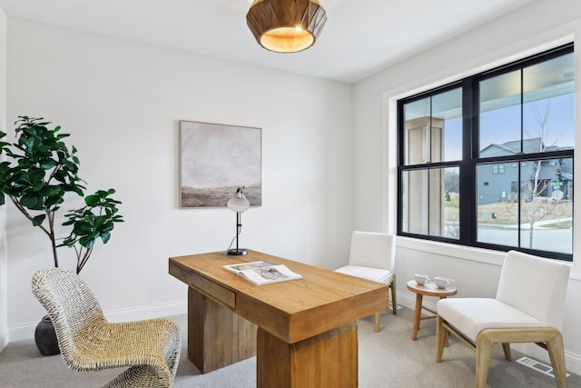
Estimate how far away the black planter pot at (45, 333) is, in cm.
257.2
